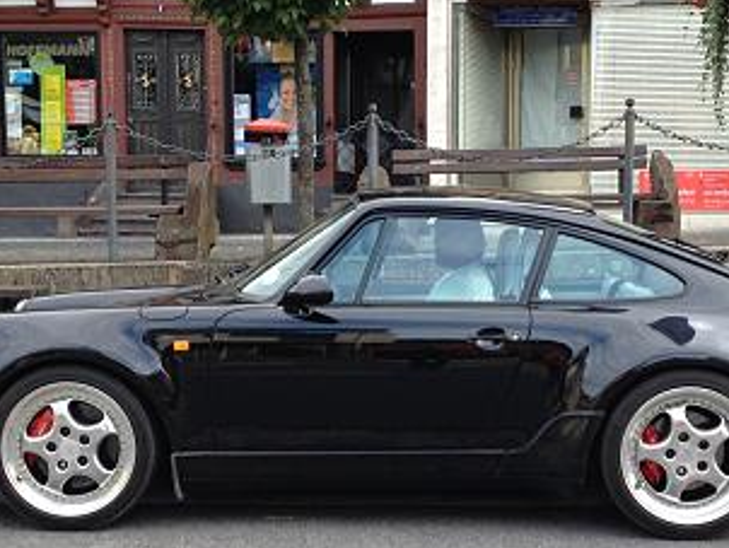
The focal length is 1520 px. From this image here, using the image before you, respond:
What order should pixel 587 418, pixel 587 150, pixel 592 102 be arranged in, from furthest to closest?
1. pixel 592 102
2. pixel 587 150
3. pixel 587 418

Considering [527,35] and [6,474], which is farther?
[527,35]

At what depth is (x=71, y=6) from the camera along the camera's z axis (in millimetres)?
22696

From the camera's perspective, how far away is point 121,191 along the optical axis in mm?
13710

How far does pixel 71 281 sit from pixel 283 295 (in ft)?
19.0

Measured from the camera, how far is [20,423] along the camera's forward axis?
21.0 ft

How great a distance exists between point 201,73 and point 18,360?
55.4 ft

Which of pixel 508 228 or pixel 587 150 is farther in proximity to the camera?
pixel 587 150

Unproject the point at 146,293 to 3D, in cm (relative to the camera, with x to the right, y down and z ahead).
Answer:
(-99, 9, 691)

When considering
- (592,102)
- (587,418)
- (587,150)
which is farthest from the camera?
(592,102)

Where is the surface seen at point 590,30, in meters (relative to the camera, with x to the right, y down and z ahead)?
(3.17, -3.41, 21.34)

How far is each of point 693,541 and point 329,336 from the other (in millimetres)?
1735

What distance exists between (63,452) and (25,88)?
17.5 meters

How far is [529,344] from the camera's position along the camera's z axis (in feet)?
20.5

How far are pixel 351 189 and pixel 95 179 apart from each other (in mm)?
9554

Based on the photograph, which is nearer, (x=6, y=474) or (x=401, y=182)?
(x=6, y=474)

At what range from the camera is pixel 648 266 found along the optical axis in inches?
255

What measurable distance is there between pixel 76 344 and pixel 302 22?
5.93 meters

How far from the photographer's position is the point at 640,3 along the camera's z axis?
68.1 feet

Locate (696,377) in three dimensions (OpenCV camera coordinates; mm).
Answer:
(1360, 425, 6158)

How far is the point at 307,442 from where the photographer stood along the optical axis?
6.31 m

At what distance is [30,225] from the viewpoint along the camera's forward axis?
1634cm

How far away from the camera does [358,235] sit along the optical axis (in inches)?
256
